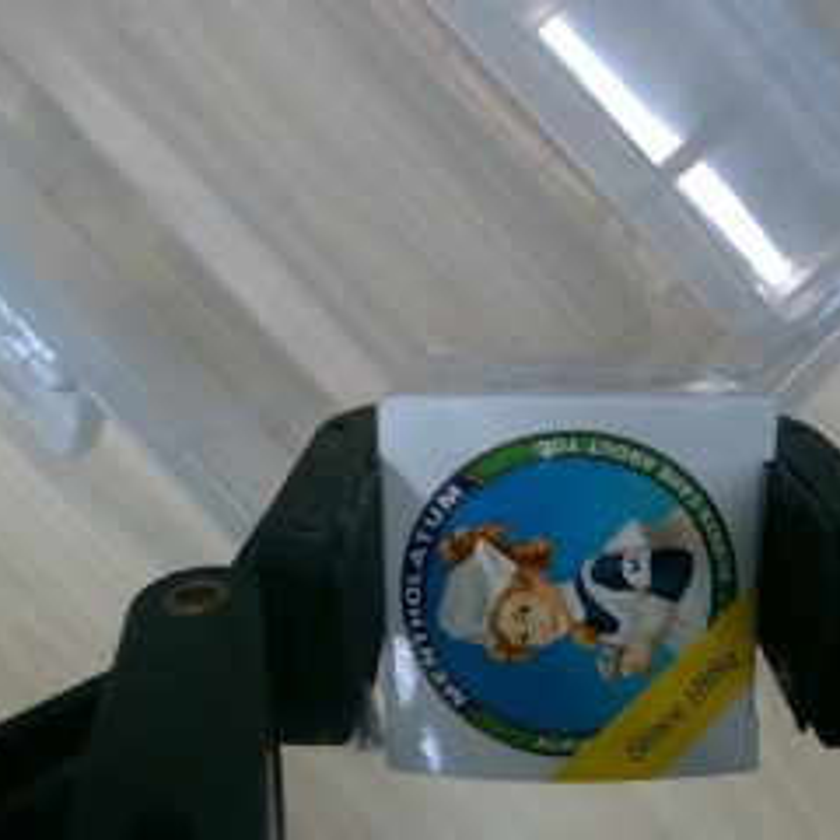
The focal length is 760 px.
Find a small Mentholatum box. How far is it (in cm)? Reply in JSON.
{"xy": [575, 467], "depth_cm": 8.0}
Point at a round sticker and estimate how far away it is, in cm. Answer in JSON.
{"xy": [565, 565], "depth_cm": 8.2}
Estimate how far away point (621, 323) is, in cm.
29.5
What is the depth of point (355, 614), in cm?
7.6
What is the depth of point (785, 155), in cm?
30.0
